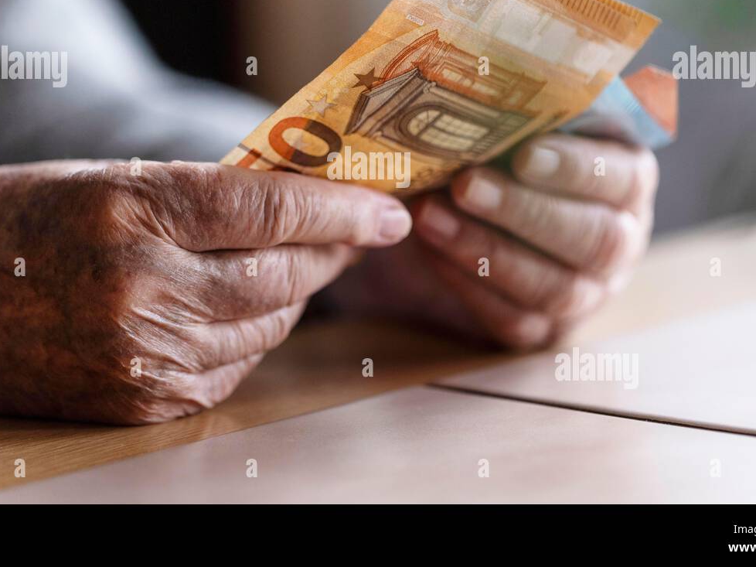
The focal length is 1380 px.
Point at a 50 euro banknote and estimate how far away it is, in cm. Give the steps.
Location: (468, 75)
Edges: (222, 159), (656, 23)
Size in the image = √((656 − 222)² + (159 − 23)²) = 455 px
Physical size ≈ 14.6 cm
Depth = focal length × physical size ÷ size in the image = 1380 × 14.6 ÷ 455 = 44.3 cm
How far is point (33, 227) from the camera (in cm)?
41.6
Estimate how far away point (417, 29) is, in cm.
42.1
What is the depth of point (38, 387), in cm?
42.0
